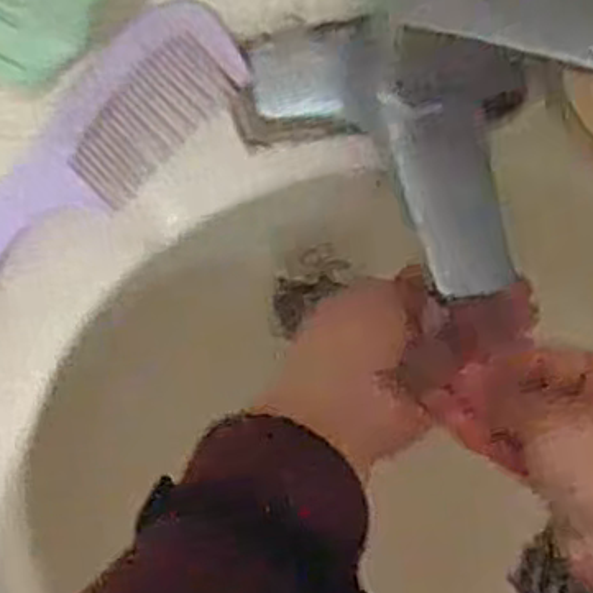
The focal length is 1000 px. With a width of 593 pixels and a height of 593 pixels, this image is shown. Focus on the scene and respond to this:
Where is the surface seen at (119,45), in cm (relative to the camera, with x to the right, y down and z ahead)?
(-7.9, -10.9, 45.2)

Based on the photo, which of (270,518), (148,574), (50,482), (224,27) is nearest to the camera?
(148,574)

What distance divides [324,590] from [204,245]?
284 millimetres

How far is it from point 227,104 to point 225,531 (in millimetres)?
208

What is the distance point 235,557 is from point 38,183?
0.631ft

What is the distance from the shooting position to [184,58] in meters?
0.463

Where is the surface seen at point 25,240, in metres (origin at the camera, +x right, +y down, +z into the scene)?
(-0.120, -0.025, 0.440)

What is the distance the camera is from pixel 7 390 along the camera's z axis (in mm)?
434

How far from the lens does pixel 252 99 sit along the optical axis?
47.3 cm

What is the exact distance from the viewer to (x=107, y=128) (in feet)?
1.485

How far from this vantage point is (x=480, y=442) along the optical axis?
426 mm

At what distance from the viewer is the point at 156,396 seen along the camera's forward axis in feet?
1.968

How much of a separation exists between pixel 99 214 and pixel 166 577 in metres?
0.189

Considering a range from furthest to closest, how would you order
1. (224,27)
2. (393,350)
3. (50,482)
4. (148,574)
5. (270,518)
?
(50,482) → (224,27) → (393,350) → (270,518) → (148,574)

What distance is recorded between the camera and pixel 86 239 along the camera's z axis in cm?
45.4

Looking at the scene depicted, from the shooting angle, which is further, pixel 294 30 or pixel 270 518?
pixel 294 30

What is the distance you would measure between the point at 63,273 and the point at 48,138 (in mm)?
59

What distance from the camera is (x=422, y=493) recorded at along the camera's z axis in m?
0.603

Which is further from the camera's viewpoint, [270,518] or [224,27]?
[224,27]

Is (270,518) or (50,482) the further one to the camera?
(50,482)

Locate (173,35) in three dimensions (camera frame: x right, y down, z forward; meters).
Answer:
(-0.056, -0.114, 0.459)

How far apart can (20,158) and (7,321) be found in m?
0.071

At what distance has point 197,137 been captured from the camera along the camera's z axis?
47.1 centimetres
